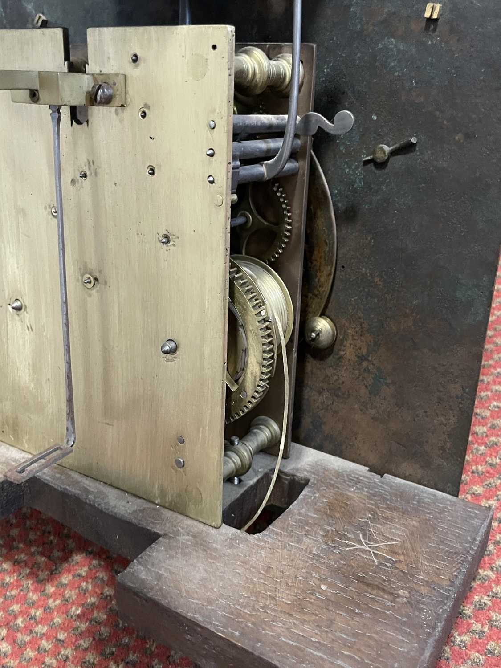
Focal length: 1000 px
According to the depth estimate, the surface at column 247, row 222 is 43.1 cm from the camera.
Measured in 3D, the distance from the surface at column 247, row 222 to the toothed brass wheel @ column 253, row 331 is 5.7 cm.
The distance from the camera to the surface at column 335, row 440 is 45.5 cm.
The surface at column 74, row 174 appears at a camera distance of 38.1 cm.
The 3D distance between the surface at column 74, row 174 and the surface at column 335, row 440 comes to 16.9 cm.
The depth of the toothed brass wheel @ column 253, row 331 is 39.9 cm.
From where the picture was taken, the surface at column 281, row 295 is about 42.1 cm away.
